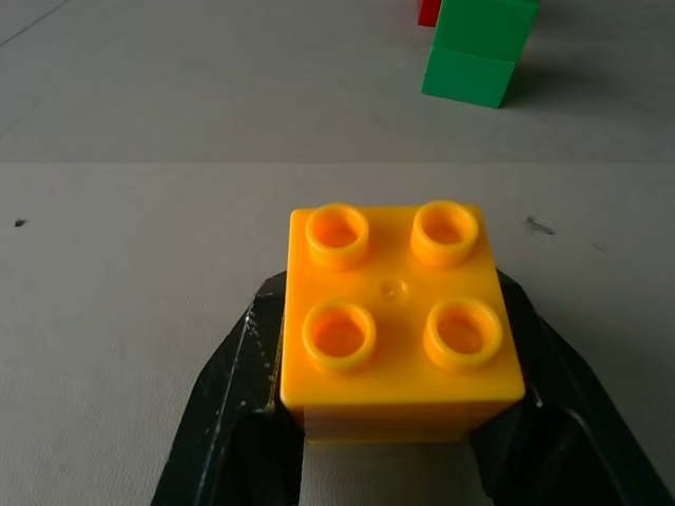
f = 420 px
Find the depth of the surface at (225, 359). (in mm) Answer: It's roughly 69 millimetres from the lens.
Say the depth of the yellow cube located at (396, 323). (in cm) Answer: Roughly 6.4 centimetres from the viewpoint.
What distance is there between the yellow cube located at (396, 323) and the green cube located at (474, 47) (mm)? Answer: Best guess: 133 millimetres.
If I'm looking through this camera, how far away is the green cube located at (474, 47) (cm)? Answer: It's roughly 15.4 centimetres from the lens.
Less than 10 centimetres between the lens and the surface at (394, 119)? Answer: No
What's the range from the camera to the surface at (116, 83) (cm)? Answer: 18.4 centimetres.
